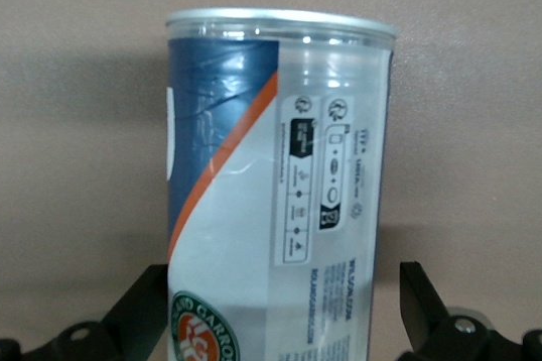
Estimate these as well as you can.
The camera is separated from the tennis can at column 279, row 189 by 0.10 m.
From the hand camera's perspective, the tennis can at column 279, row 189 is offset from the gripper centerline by 0.05 m up.
